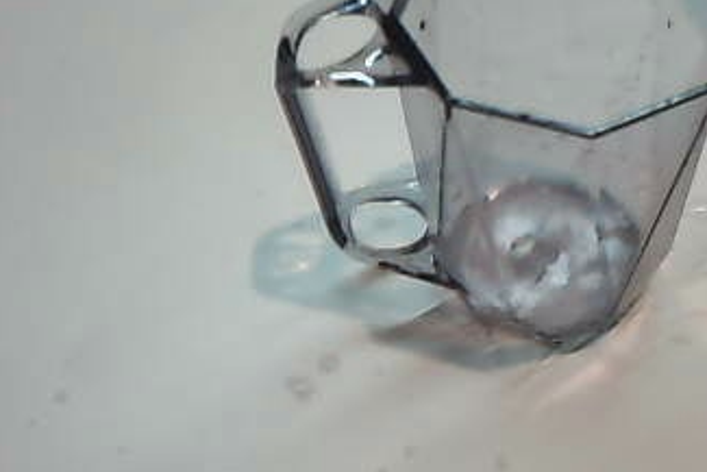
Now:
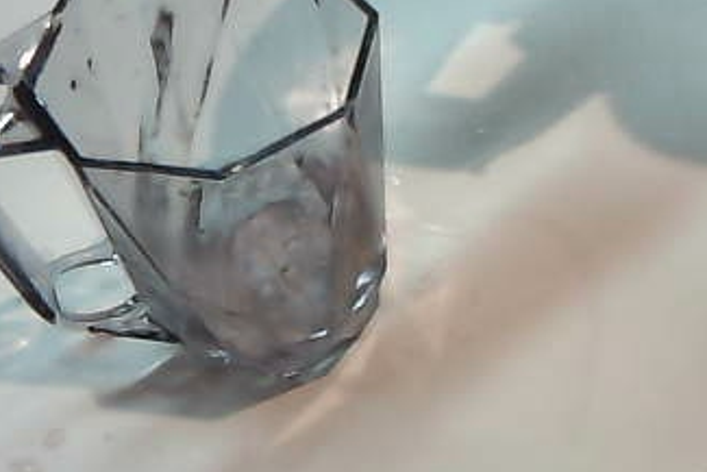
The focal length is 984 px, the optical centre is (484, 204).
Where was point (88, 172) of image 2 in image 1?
[455, 113]
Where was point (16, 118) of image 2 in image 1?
[383, 51]
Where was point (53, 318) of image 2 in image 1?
[344, 246]
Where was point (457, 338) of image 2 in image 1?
out of view
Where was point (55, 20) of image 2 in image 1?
out of view
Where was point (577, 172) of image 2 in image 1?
out of view
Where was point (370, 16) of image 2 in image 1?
out of view
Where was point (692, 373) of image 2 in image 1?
out of view
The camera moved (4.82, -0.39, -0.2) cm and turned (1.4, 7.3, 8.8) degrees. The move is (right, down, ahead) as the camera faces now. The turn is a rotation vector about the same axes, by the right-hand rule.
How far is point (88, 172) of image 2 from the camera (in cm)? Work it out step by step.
Match in image 1: (455, 113)
Lens distortion: small
With the camera's turn undone = (455, 113) rotated by (-1.4, -7.3, -8.8) degrees = (317, 151)
Disparity in x = 317 - 88 = 229 px
Pixels from centre = 317 - 484 = -167 px
Depth = (focal length · move right - pixels from centre · move ahead) / disparity = (984 · 4.82 - (-167) · (-0.2)) / 229 = (4742.88 - 33.4) / 229 = 4709.48 / 229 = 20.6 cm
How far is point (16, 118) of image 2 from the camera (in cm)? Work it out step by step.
Match in image 1: (383, 51)
Lens distortion: small
With the camera's turn undone = (383, 51) rotated by (-1.4, -7.3, -8.8) degrees = (234, 100)
Disparity in x = 234 - 16 = 218 px
Pixels from centre = 234 - 484 = -250 px
Depth = (focal length · move right - pixels from centre · move ahead) / disparity = (984 · 4.82 - (-250) · (-0.2)) / 218 = (4742.88 - 50) / 218 = 4692.88 / 218 = 21.5 cm
